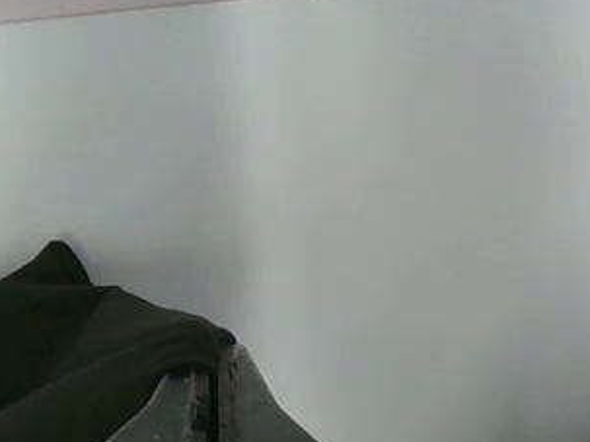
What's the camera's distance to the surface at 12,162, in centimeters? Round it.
31
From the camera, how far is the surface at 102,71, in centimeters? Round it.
31
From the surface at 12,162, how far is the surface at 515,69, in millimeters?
205
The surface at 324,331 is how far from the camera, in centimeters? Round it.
29
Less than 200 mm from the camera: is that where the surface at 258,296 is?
no
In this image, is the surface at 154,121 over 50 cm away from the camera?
no
